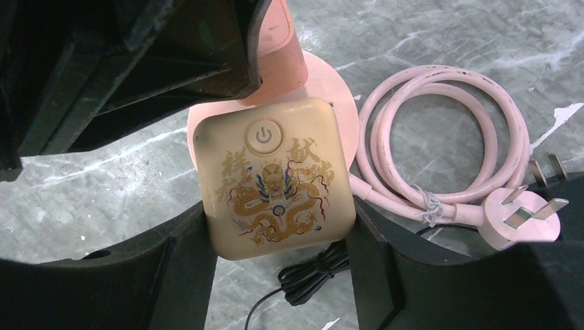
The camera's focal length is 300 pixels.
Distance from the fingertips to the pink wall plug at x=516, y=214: 13.4 centimetres.
